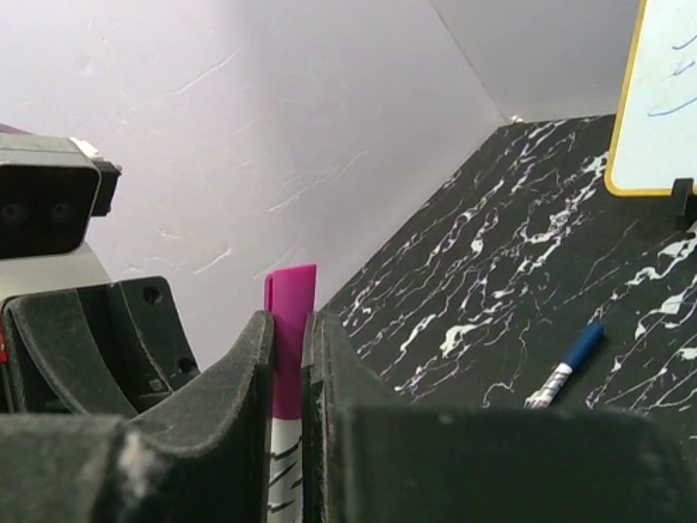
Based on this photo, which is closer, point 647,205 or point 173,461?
point 173,461

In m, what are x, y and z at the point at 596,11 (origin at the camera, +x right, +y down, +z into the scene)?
(0.272, -0.273, 0.612)

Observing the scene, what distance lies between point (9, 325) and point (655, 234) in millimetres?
475

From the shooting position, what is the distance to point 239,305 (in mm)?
740

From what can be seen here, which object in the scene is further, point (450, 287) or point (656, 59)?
point (450, 287)

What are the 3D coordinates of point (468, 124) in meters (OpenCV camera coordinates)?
(0.182, -0.208, 0.847)

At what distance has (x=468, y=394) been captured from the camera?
1.522 feet

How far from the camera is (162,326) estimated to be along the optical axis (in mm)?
208

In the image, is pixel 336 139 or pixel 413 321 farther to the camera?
pixel 336 139

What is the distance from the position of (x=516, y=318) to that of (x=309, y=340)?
41.2 cm

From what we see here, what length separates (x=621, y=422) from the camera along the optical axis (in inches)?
1.36

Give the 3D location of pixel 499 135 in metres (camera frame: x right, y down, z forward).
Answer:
(0.221, -0.184, 0.818)

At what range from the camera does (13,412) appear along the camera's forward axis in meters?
0.18

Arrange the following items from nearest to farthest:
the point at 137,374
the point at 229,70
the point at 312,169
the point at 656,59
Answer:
the point at 137,374
the point at 656,59
the point at 229,70
the point at 312,169

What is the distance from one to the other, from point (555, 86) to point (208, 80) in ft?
1.47

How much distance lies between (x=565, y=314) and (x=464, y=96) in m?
0.47

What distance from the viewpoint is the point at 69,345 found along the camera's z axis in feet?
0.59

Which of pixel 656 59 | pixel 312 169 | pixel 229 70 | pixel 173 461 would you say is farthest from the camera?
pixel 312 169

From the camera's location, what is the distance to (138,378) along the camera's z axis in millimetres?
199

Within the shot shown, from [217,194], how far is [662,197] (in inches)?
19.45

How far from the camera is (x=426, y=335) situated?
1.849ft

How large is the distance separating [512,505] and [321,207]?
74.4 cm

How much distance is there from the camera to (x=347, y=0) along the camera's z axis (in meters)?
0.74
